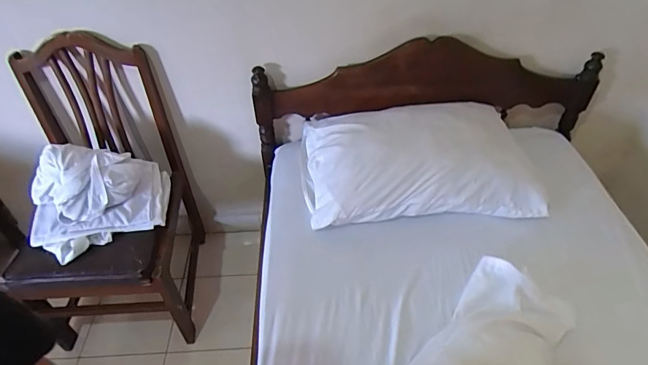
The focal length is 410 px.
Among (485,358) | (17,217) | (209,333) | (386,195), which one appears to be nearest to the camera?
(485,358)

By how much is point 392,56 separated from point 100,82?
1.00 meters

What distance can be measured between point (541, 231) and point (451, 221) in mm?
244

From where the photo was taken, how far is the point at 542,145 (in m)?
1.39

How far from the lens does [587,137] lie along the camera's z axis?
5.295 ft

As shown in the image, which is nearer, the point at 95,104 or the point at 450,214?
the point at 450,214

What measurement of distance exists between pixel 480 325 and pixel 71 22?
1442mm

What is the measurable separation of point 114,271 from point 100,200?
223 mm

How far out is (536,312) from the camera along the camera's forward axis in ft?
3.07

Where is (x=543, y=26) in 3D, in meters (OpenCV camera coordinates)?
(0.657, -0.467, 1.239)

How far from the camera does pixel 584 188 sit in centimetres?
109.6

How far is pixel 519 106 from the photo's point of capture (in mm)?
1416

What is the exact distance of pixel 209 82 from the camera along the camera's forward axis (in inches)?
61.86

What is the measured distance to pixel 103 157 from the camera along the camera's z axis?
126.5 centimetres

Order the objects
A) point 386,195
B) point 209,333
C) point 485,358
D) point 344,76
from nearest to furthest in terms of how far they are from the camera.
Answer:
point 485,358 → point 386,195 → point 344,76 → point 209,333

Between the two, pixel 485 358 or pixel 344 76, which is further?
pixel 344 76

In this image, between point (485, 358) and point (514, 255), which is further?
point (514, 255)

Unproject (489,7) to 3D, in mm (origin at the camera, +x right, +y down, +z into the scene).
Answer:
(471, -498, 1177)

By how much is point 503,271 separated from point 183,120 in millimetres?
1291

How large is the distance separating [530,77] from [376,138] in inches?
23.63

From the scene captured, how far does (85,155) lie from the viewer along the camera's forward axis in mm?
1257

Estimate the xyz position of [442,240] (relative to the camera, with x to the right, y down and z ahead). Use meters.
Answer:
(0.333, 0.163, 1.161)

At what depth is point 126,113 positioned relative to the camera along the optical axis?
1.48 meters
